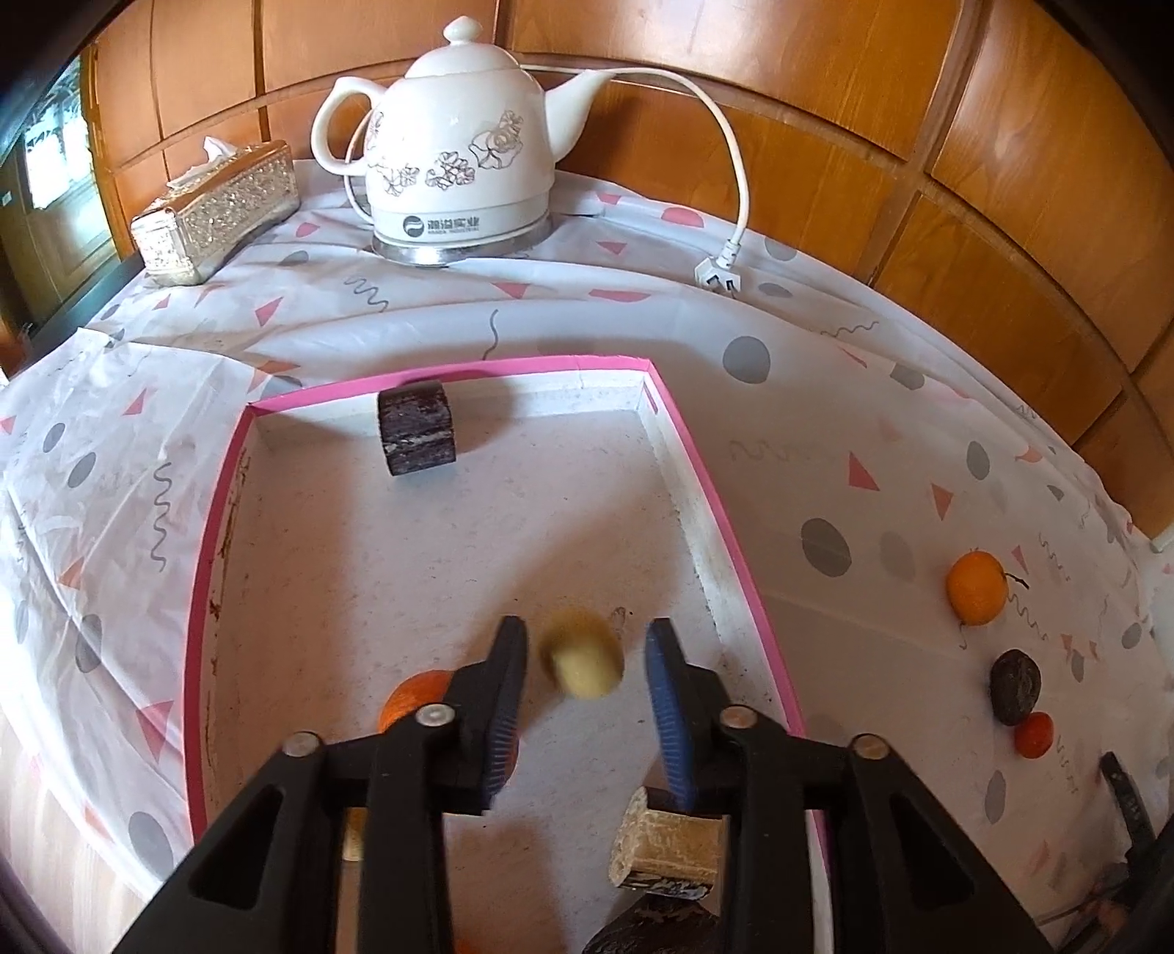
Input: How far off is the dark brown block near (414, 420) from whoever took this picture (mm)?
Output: Around 153 millimetres.
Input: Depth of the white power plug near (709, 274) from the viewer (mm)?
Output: Approximately 272 millimetres.
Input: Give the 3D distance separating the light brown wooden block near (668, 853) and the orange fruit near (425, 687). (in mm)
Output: ~77 millimetres
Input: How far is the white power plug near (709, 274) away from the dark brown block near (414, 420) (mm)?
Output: Around 230 millimetres.
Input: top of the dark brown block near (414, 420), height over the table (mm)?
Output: Its top is 33 millimetres up.
